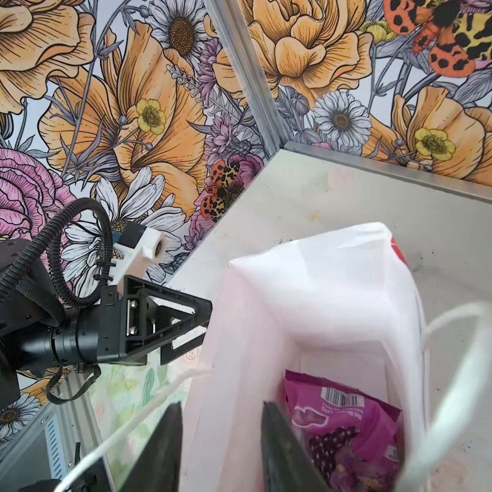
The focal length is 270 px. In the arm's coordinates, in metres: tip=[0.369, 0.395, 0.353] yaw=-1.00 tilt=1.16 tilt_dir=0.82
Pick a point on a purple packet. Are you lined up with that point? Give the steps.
Purple packet: pixel (347, 424)
Going straight down, the gripper lands at: (344, 455)
Gap right in the picture: about 0.011 m
Gap up in the picture: about 0.024 m
Picture right, in the arm's axes = (cos(yaw), sin(yaw)) = (cos(-1.00), sin(-1.00)) = (0.540, -0.841)
Picture up, in the arm's axes = (-sin(yaw), cos(yaw)) = (0.841, 0.540)
Move = gap right * picture right + gap up * picture up = 0.011 * (0.540, -0.841) + 0.024 * (0.841, 0.540) = (0.026, 0.004) m
Goal = tip + move = (0.369, 0.395) + (0.026, 0.004) = (0.395, 0.399) m
Length of the move = sqrt(0.026^2 + 0.004^2) = 0.026 m
Lined up (within 0.02 m)? 0.026 >= 0.02, so no
